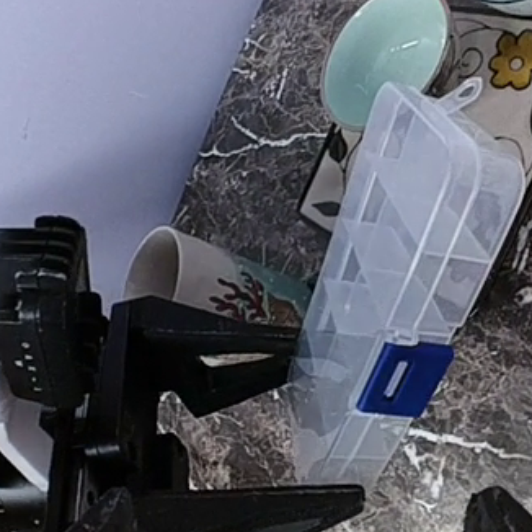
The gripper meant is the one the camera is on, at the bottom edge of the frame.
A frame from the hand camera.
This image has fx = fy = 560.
Q: Determine if the end effector, advanced 10 cm along its pointing direction, would still be short of the flowered tray located at (531,62).
A) No
B) Yes
A: B
Q: Determine if the end effector, advanced 3 cm along its pointing direction, would still be short of the blue latch located at (407,374).
A) Yes
B) No
A: A
Q: pointing at the flowered tray located at (531,62): required horizontal and vertical move
A) 15.6 cm right / 4.3 cm up
B) 15.6 cm left / 4.3 cm up
C) 15.6 cm left / 4.3 cm down
D) 15.6 cm right / 4.3 cm down
A: A
